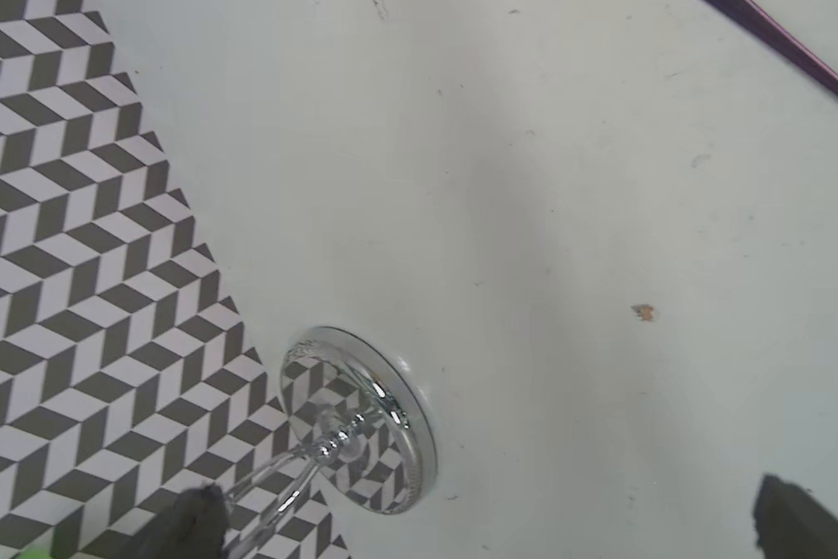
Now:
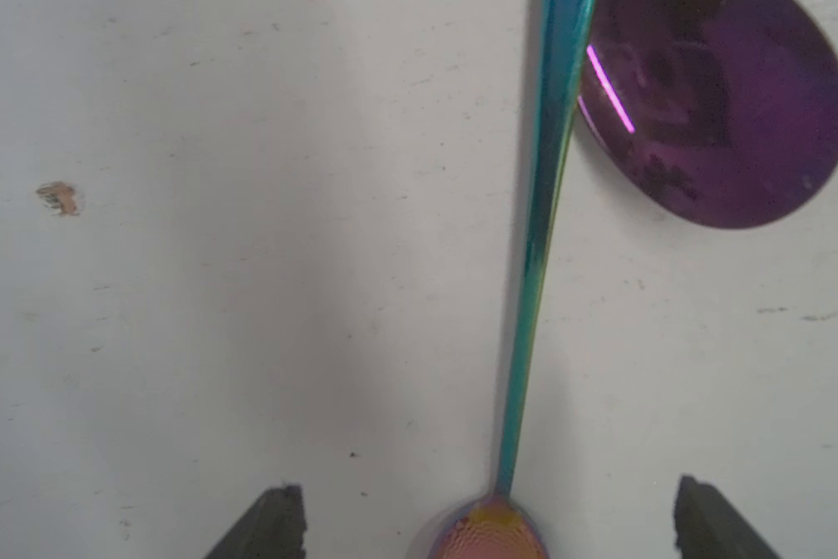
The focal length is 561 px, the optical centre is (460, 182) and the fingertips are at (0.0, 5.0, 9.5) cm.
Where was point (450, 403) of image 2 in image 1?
out of view
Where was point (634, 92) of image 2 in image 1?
out of view
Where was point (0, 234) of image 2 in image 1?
[603, 325]
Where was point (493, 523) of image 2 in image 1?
out of view
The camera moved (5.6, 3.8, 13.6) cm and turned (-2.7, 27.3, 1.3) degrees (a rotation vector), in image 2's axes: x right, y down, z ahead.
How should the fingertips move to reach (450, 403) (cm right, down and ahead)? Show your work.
Same point in image 1: out of view, so can't triangulate
Depth ≈ 15.4 cm
Right of the camera ≈ -0.3 cm
Down from the camera ≈ 5.7 cm
From the fingertips = (right, down, depth) - fingertips = (-0.3, 5.7, 15.4) - (0.0, 5.0, 9.5) = (-0.3, 0.7, 5.9) cm
Between the fingers? no
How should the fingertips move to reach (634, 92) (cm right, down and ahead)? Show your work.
Same point in image 1: out of view, so can't triangulate
Depth ≈ 10.3 cm
Right of the camera = (x - centre x) * depth / focal length = (634 - 460) * 10.3 / 561 = 3.2 cm
Down from the camera = (y - centre y) * depth / focal length = (92 - 182) * 10.3 / 561 = -1.7 cm
From the fingertips = (right, down, depth) - fingertips = (3.2, -1.7, 10.3) - (0.0, 5.0, 9.5) = (3.2, -6.7, 0.8) cm
Between the fingers? no
